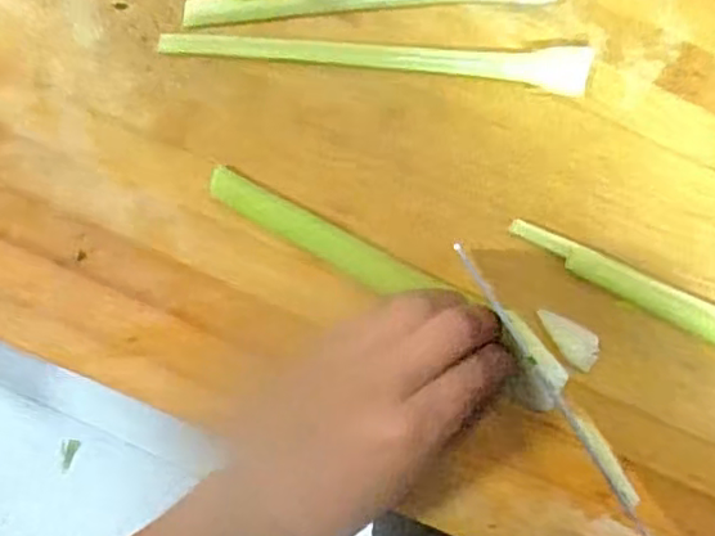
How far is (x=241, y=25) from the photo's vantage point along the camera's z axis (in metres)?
0.329

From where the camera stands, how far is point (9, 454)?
3.630ft

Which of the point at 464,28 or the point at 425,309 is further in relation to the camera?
the point at 464,28

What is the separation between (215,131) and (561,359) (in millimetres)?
177

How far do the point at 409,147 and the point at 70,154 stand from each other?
14.3 centimetres

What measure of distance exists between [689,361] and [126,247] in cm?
24.8

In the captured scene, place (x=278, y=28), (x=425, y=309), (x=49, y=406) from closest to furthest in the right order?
(x=425, y=309), (x=278, y=28), (x=49, y=406)

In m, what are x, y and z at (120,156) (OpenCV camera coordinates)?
(-0.099, -0.047, 0.333)

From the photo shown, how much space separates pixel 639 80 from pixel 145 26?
0.211 m

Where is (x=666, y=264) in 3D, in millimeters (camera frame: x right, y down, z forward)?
(135, -2, 345)

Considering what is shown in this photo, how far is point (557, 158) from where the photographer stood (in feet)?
1.125

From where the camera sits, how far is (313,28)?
332mm

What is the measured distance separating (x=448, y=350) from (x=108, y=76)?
18.0 cm

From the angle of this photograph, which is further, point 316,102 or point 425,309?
point 316,102

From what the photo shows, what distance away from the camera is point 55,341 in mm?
342

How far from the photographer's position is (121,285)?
0.336 meters

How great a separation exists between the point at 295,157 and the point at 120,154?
0.073 m

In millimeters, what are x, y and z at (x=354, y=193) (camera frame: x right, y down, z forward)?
(-1, -32, 341)

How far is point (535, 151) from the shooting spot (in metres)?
0.343

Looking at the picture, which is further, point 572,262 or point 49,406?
point 49,406

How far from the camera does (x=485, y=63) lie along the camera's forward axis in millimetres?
339

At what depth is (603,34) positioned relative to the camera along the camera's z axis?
339 millimetres

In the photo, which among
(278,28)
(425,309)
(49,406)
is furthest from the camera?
(49,406)
